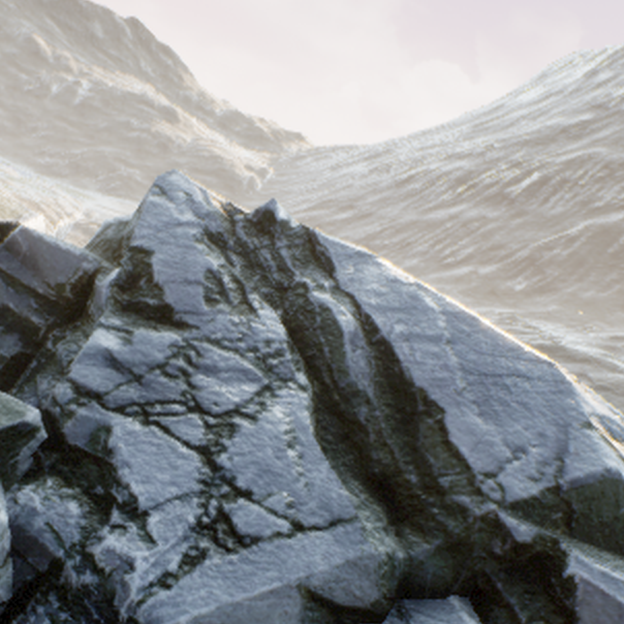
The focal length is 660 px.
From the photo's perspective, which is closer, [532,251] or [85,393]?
[85,393]

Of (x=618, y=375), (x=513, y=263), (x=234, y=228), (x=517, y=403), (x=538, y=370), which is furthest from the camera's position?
(x=513, y=263)

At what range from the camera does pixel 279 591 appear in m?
8.64

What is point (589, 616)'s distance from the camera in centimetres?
1014

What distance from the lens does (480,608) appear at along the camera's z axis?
10.9 meters

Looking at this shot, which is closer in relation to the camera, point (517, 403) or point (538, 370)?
point (517, 403)

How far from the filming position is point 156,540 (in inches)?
341

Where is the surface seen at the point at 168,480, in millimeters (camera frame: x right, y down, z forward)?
(-2177, 2557, 9508)

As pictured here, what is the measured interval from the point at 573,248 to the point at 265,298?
227 ft

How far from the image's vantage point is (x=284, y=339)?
12.9m

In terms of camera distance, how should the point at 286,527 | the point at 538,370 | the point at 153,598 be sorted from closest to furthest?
the point at 153,598 < the point at 286,527 < the point at 538,370

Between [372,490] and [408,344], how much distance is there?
3.13 m

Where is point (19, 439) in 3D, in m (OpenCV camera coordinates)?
(-4.94, 2.14, 10.35)

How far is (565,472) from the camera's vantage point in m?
12.0

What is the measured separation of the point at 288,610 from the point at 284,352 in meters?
5.10

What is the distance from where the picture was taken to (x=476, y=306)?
227ft

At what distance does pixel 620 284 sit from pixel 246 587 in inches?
2836

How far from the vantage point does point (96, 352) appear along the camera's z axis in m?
11.5

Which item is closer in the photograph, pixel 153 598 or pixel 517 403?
pixel 153 598

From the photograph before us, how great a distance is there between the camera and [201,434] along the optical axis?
1036cm

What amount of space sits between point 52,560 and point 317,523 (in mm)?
3937

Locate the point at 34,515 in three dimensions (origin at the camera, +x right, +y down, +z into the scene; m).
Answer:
(-4.11, 3.01, 8.96)

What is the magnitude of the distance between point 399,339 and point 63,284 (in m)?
7.62
